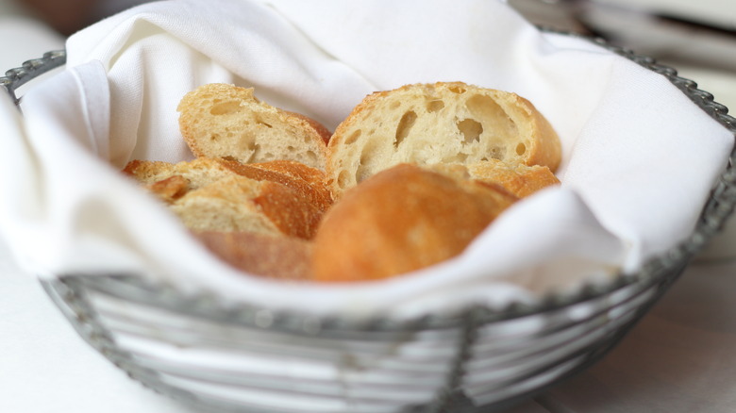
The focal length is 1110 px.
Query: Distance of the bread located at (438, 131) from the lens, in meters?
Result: 0.384m
